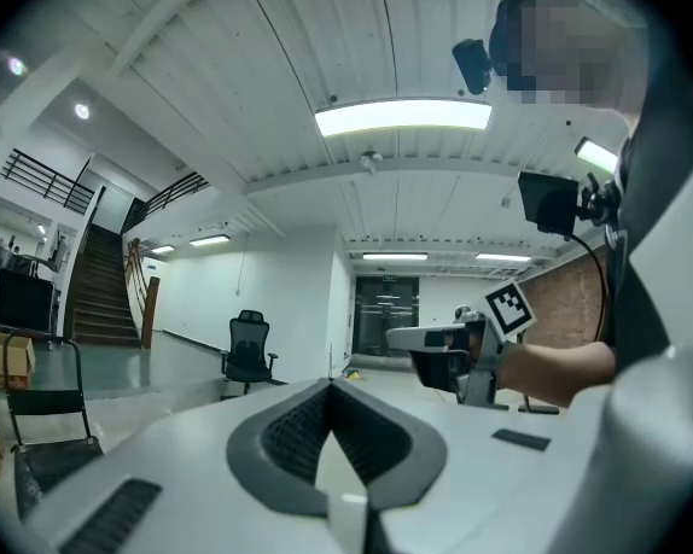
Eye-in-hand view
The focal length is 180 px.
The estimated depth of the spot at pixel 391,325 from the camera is 5.14 m.
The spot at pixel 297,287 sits 3.04 m from the camera.
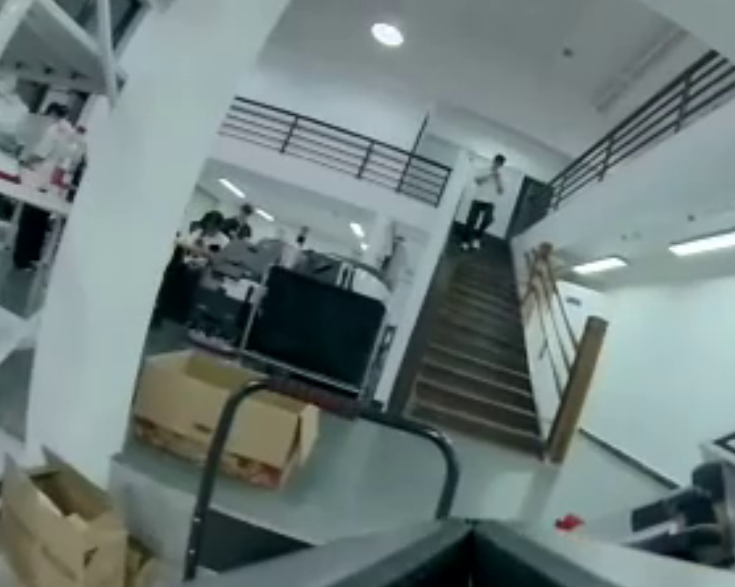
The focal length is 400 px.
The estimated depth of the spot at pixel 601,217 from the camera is 3.58 m.
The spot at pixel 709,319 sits 2.89 m from the camera.
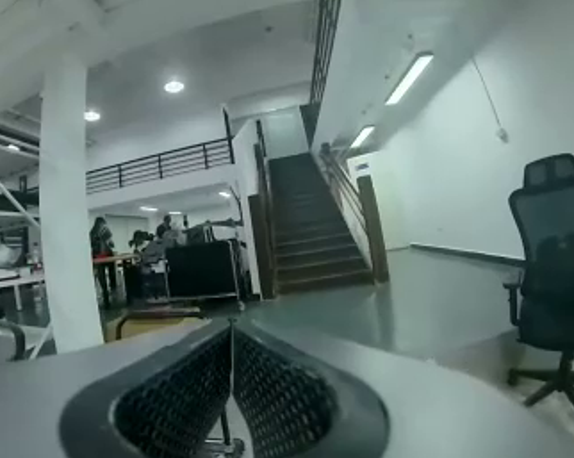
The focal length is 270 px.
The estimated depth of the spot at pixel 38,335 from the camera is 1.32 m.
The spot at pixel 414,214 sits 4.79 m from the camera.
